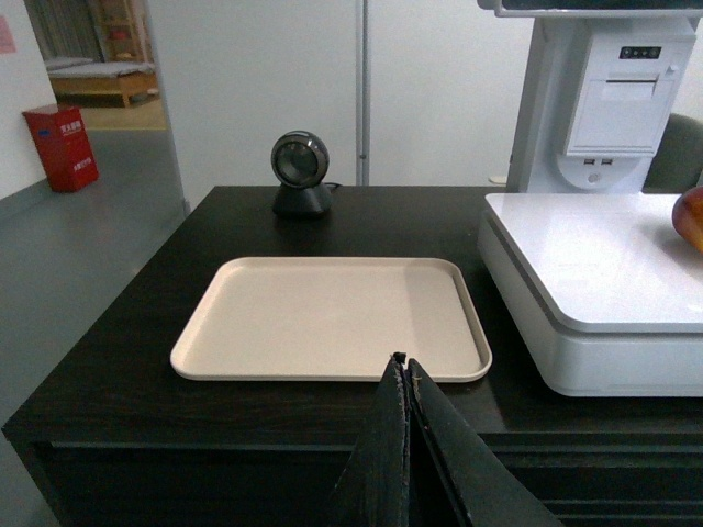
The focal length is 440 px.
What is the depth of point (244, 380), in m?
0.413
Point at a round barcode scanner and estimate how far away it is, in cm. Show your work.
Position in the image: (299, 154)
Edges: (300, 131), (302, 216)
Size in pixels = √((302 - 300)² + (216 - 131)²) = 85 px
Actual size ≈ 13.6 cm
Distance from the camera = focal length · actual size / size in pixels = 440 · 13.6 / 85 = 70.4 cm
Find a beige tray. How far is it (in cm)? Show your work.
Position in the image: (275, 318)
Edges: (191, 318), (477, 320)
Size in pixels = √((477 - 191)² + (320 - 318)²) = 286 px
Actual size ≈ 30.6 cm
Distance from the camera = focal length · actual size / size in pixels = 440 · 30.6 / 286 = 47.1 cm
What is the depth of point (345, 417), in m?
0.375
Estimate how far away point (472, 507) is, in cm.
6.1
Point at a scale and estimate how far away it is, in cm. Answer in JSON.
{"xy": [587, 326], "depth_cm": 33.9}
